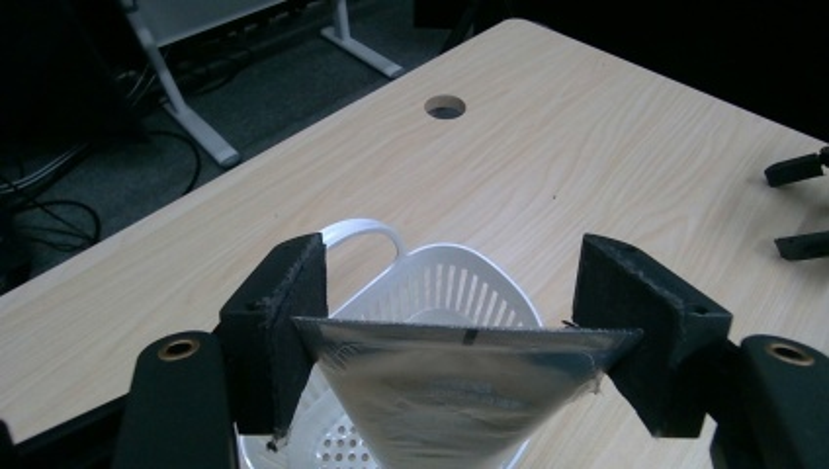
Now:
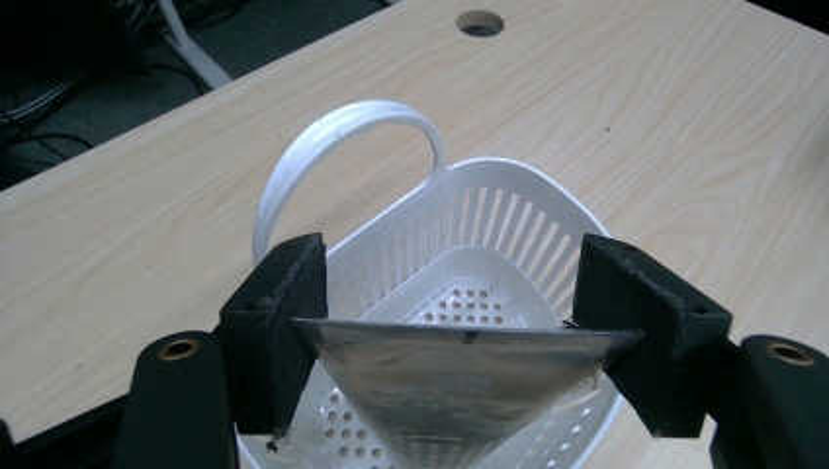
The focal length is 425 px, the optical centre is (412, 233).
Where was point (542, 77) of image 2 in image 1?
[498, 153]
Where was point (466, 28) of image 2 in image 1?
[433, 110]
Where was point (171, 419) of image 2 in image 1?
on the gripper
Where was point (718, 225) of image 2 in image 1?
hidden
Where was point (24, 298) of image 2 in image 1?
[62, 368]
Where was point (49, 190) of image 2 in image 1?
[80, 272]
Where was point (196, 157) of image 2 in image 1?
[205, 237]
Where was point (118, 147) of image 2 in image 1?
[138, 231]
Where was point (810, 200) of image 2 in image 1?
[721, 251]
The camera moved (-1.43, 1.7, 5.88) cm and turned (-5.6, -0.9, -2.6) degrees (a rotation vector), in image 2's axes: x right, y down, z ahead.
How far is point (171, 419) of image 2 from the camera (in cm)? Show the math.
Same point in image 1: it moves with the camera, so can't triangulate
Depth by eye ≈ 5.2 cm
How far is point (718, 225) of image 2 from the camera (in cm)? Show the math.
Same point in image 1: hidden, so can't triangulate
Depth by eye ≈ 30.1 cm
